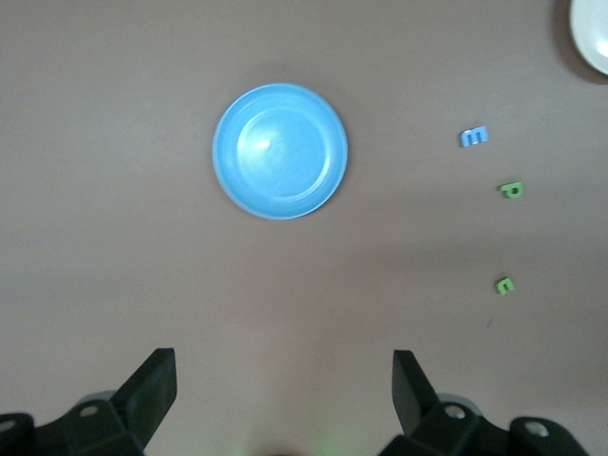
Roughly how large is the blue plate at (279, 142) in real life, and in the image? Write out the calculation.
True size ~ 20.0 cm
Edges: (280, 84), (280, 218)
Apparent size = 218 - 84 = 134 px
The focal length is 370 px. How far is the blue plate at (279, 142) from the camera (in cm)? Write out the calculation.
Distance from the camera = focal length * true size / apparent size = 370 * 20.0 / 134 = 55.2 cm
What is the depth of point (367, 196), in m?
0.589
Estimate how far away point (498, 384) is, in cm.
65.2
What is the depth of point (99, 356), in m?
0.643
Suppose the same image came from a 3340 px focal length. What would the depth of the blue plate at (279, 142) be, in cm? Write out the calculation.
Distance from the camera = focal length * true size / apparent size = 3340 * 20.0 / 134 = 498.5 cm
